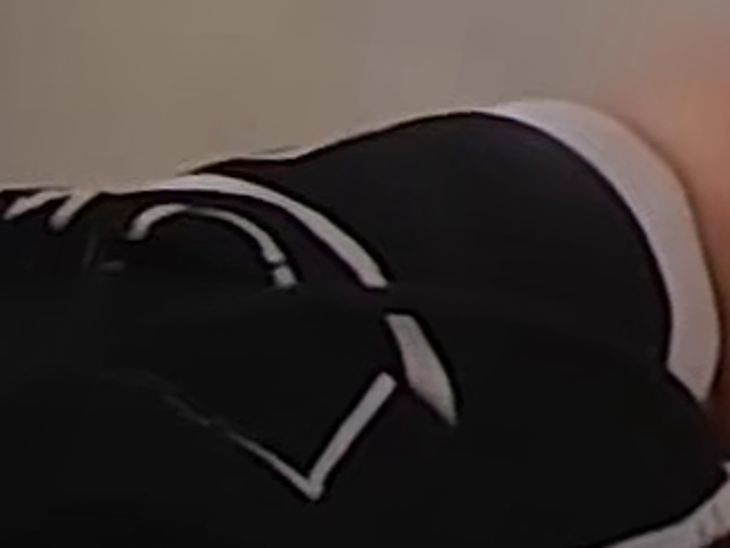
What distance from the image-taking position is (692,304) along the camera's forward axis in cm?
36.6

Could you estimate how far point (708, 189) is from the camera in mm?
368

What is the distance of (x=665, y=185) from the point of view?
372 mm

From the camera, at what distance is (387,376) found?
11.90 inches

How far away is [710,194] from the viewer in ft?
1.21

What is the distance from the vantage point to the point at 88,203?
311 mm

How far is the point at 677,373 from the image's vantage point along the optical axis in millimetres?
364

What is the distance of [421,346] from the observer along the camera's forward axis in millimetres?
308

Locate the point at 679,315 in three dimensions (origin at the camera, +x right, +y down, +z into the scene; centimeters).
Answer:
(6.6, 0.9, 36.3)

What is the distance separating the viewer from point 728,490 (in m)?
0.35
